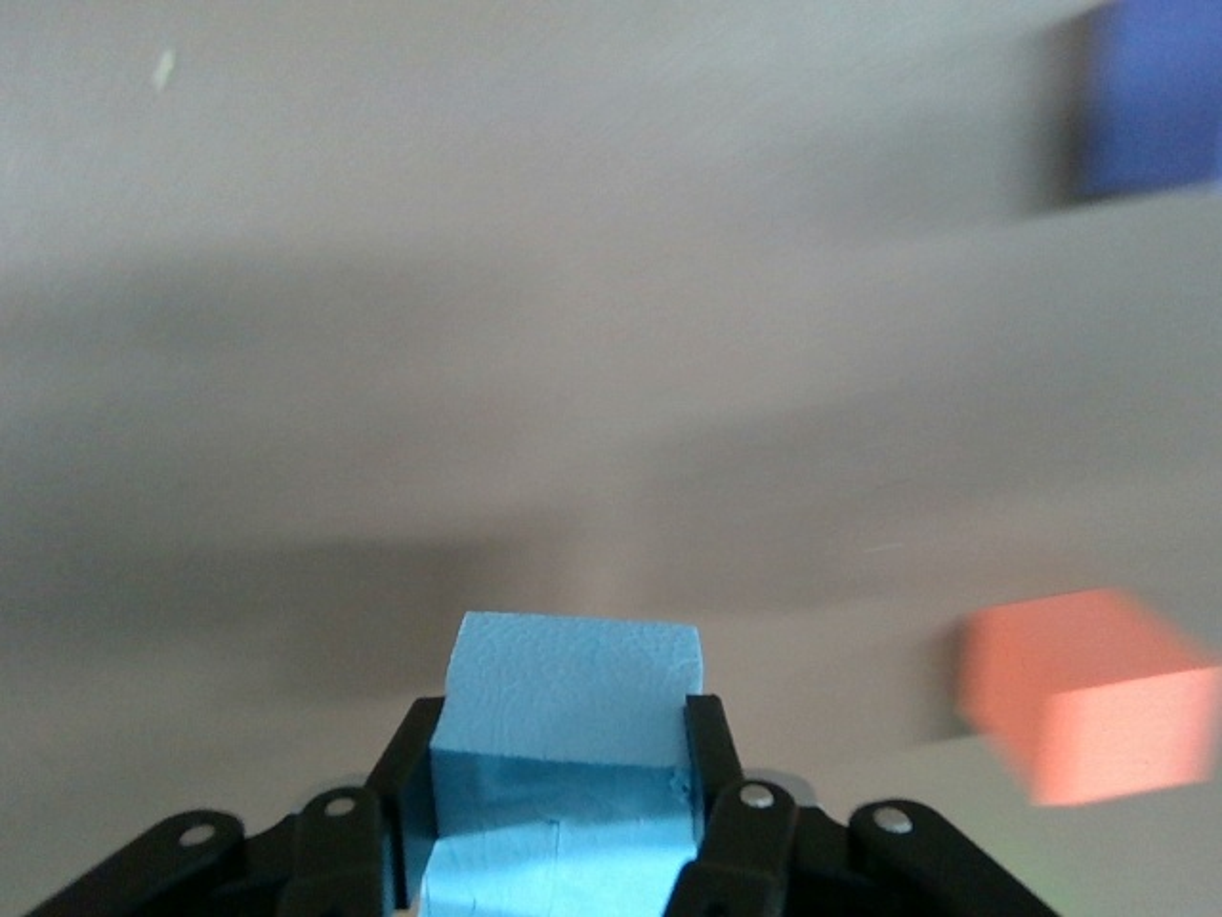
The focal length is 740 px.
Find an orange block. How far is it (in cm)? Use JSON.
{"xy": [1096, 698], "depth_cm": 28.5}
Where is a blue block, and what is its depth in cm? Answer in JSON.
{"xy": [1156, 77], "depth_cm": 24.1}
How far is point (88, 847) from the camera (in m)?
0.317
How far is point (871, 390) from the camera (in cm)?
28.6
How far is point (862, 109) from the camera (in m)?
0.247
